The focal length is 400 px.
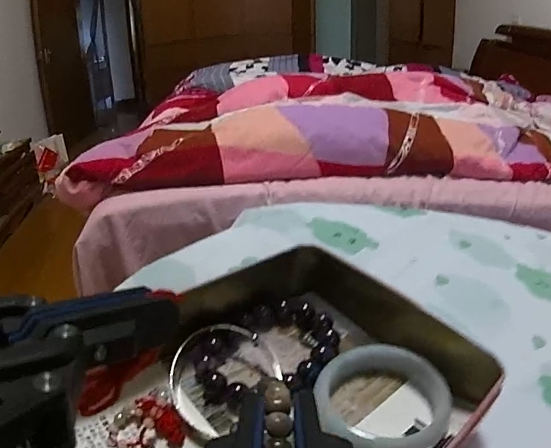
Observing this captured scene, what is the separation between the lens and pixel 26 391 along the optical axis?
64 millimetres

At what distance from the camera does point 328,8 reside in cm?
353.6

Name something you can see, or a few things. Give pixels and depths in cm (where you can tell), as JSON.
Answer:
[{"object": "jade bangle", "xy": [384, 413]}, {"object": "open metal tin", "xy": [470, 345], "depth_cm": 17.0}, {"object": "brown bead bracelet", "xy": [277, 423]}]

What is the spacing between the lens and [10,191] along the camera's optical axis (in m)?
1.75

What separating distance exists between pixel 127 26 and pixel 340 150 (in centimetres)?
435.6

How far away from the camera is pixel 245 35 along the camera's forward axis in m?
2.96

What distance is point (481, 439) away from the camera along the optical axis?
16.3cm

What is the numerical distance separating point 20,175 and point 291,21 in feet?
7.65

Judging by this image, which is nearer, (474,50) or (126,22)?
(474,50)

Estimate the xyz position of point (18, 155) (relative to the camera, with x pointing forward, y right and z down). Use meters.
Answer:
(1.815, -1.394, -0.451)

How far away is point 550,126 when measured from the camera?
3.676 ft

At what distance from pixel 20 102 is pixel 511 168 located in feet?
10.15

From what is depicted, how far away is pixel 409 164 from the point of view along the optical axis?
888mm

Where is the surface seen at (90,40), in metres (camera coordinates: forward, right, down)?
(3.646, -1.962, -2.114)

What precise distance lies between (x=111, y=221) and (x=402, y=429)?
751mm

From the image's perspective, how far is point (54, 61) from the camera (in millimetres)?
2859

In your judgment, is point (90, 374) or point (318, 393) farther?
point (318, 393)

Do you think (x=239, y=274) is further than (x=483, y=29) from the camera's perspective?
No
